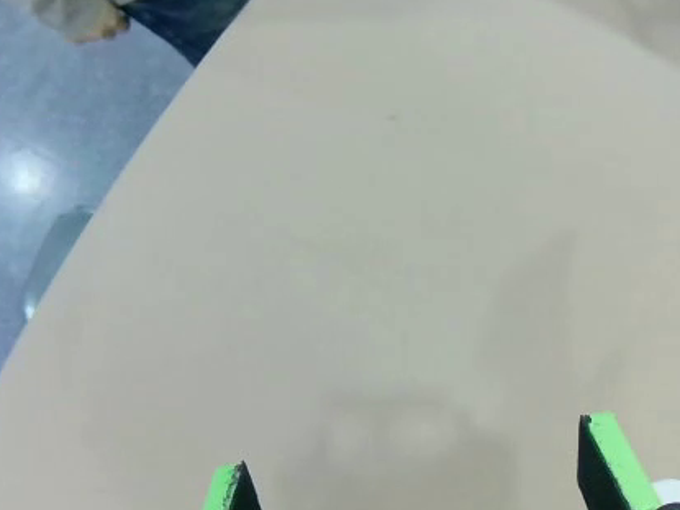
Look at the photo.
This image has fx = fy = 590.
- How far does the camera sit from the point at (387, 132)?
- Looks like 18.7 in.
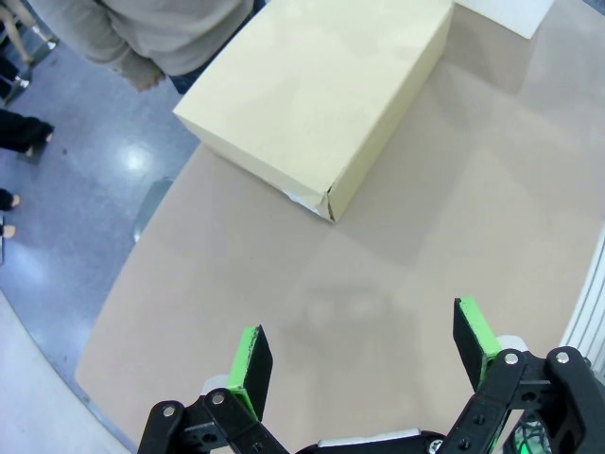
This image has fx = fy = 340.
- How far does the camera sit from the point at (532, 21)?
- Looks like 16.0 in.
